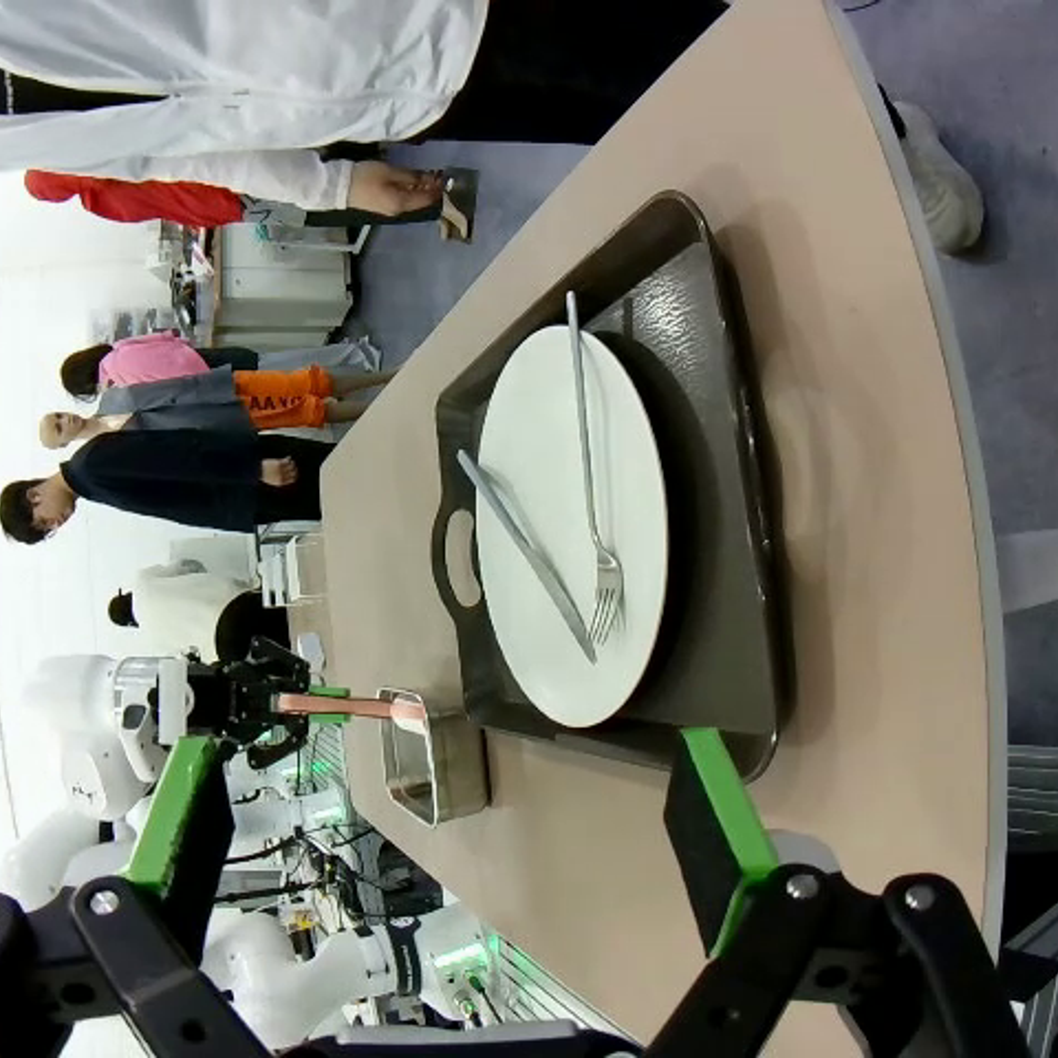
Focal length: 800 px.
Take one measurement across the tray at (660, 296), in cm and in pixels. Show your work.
Physical size ≈ 29.8 cm
Edge pixels: (575, 268), (628, 759)
Size in the image = √((628 - 575)² + (759 - 268)²) = 494 px
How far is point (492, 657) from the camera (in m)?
0.67
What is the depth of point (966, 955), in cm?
8.2
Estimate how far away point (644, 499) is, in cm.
42.0
